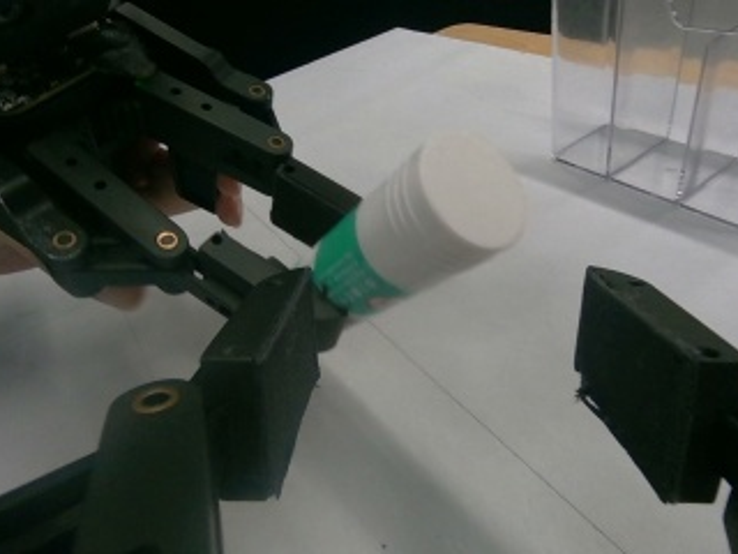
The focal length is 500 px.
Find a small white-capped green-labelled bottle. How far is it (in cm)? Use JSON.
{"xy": [430, 225], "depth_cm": 9.9}
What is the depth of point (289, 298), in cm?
8.5
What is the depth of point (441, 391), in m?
0.20
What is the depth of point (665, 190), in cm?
25.4
